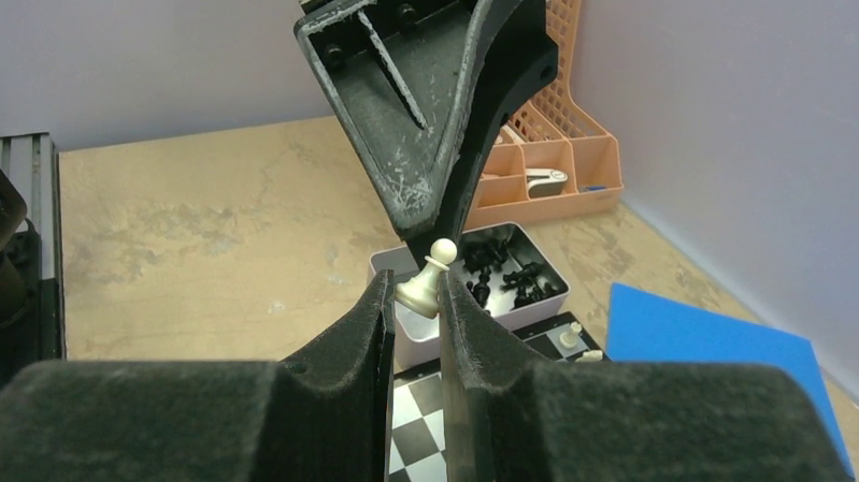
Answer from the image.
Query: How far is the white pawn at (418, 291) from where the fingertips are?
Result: 10 millimeters
